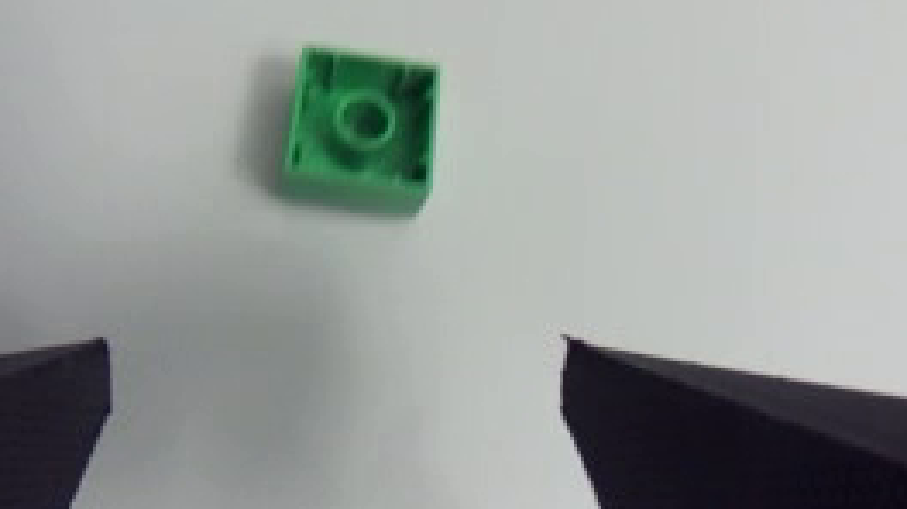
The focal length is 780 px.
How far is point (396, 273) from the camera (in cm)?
17.8
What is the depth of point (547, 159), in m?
0.193
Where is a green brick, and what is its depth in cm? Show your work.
Position in the image: (365, 98)
Endpoints: (289, 120), (435, 143)
Size in pixels = √((435 − 289)² + (143 − 120)²) = 148 px
Actual size ≈ 3.3 cm
Depth = focal length × actual size / size in pixels = 780 × 3.3 / 148 = 17.4 cm
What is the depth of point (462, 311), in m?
0.177
